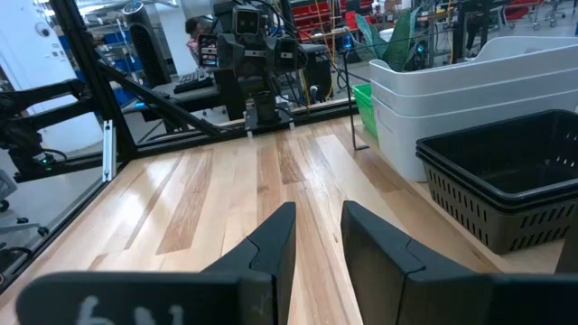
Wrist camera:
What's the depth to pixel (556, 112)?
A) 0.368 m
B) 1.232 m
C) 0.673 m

A

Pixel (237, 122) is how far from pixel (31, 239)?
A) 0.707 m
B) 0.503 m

B

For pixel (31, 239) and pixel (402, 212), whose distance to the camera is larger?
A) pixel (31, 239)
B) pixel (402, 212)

A

